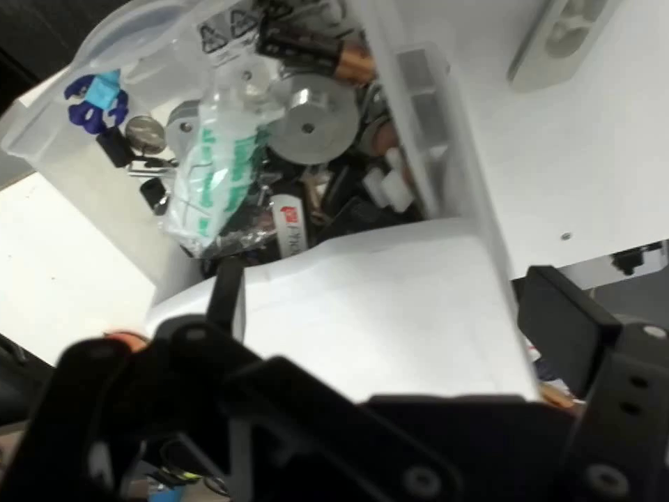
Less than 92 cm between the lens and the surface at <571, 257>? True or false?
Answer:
True
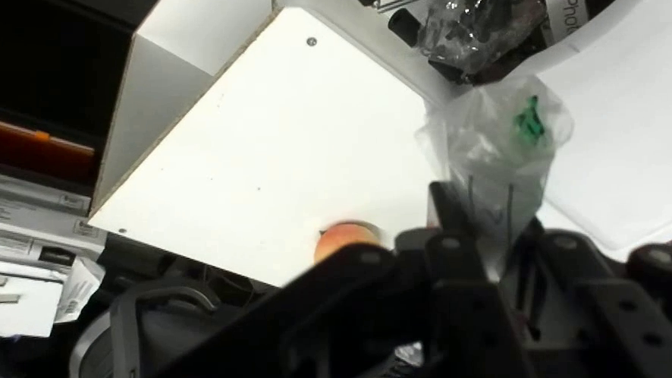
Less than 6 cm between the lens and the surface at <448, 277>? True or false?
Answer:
False
